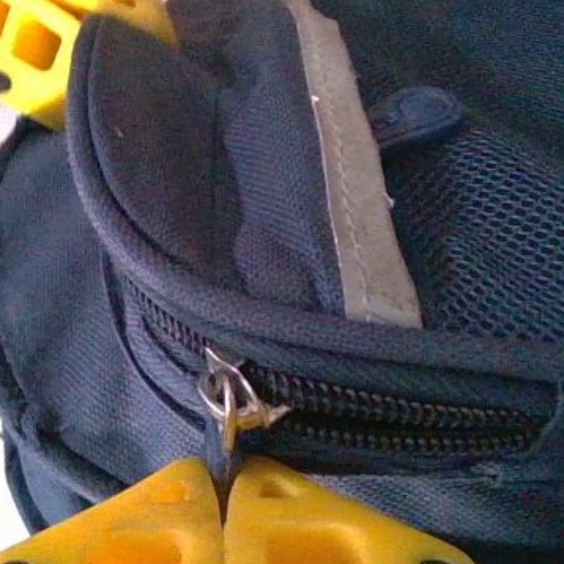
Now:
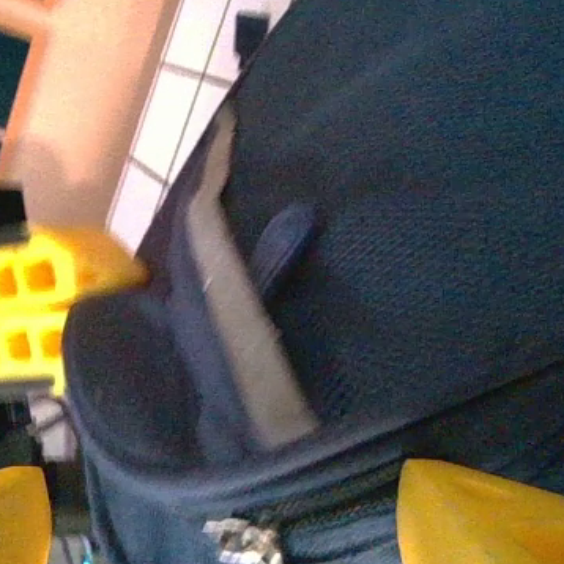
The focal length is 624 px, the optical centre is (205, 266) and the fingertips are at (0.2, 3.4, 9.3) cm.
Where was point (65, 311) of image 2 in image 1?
[76, 16]
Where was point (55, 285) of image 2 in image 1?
out of view
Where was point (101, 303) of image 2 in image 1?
[134, 36]
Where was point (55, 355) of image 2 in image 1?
[25, 58]
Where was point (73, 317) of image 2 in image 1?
[97, 29]
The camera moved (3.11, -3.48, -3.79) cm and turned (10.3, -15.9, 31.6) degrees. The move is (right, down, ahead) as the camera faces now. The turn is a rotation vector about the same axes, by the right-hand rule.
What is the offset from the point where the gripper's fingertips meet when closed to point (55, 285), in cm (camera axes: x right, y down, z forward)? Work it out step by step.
In image 1: out of view, so can't triangulate
Depth ≈ 19.6 cm
Right of the camera = (x − centre x) × depth / focal length = (55 − 205) × 19.6 / 624 = -4.7 cm
Down from the camera = (y − centre y) × depth / focal length = (285 − 266) × 19.6 / 624 = 0.6 cm
Offset = (right, down, depth) − fingertips = (-4.7, 0.6, 19.6) − (0.2, 3.4, 9.3) = (-4.9, -2.8, 10.3) cm
Would closing now pinch that exact spot? no
